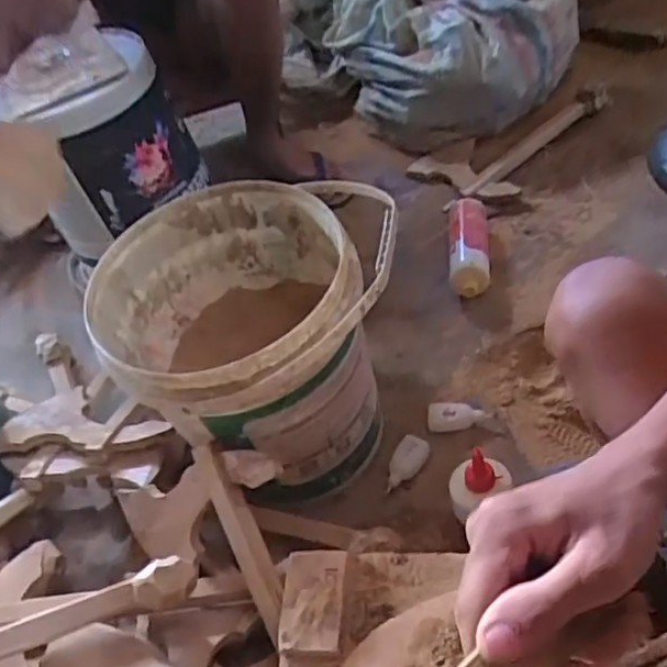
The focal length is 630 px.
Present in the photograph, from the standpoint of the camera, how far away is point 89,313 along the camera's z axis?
0.710 metres

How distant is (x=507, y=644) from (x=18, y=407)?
97.7cm

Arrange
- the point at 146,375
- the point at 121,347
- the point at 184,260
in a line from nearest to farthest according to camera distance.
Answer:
the point at 146,375 → the point at 121,347 → the point at 184,260

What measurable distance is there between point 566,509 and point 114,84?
36.04 inches

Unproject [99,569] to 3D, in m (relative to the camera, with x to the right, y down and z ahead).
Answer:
(-0.312, 0.318, 0.842)

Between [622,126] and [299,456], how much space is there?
3.288 feet

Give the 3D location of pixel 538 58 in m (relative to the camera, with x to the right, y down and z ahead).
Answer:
(0.393, -0.515, 1.240)

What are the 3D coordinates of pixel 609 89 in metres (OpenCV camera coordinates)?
(0.540, -0.471, 1.258)

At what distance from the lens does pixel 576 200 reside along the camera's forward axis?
112.9 centimetres

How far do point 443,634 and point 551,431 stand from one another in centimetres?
41.7

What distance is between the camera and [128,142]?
989 mm

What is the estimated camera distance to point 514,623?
0.252 m

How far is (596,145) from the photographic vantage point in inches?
50.61

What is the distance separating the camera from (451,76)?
1.183 metres

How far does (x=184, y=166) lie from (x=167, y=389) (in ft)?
1.853

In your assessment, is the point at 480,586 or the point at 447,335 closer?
the point at 480,586

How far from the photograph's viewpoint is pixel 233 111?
136.0 centimetres

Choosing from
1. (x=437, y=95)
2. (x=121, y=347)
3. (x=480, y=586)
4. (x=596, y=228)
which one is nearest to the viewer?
(x=480, y=586)

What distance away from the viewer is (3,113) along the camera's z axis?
37.03 inches

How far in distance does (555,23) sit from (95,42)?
802mm

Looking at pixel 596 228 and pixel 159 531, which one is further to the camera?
pixel 596 228

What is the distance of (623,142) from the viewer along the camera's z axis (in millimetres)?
1311

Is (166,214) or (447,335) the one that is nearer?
(166,214)
